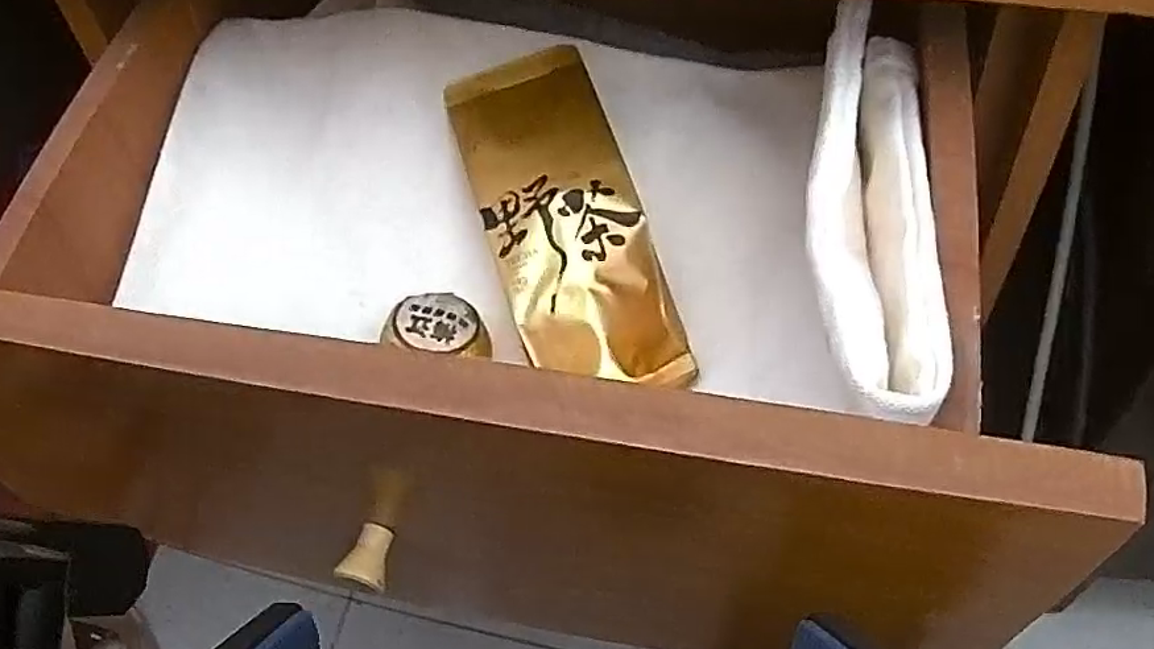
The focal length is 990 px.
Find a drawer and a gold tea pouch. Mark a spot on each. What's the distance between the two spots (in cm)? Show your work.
Drawer: pixel (611, 511), depth ≈ 21.8 cm
Gold tea pouch: pixel (566, 226), depth ≈ 33.2 cm
Offset in the image plane ≈ 8.2 cm
Depth offset = 33.2 - 21.8 = 11.4 cm
Straight-line distance = √(offset in the image plane² + depth offset²) = √(8.2² + 11.4²) = 14.0 cm
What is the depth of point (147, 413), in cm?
23.5
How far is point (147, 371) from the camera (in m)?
0.214
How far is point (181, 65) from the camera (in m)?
0.370
